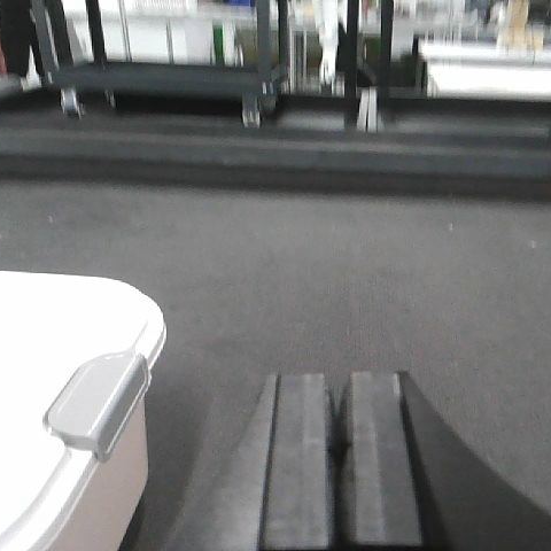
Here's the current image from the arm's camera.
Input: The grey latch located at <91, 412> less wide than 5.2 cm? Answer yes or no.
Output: yes
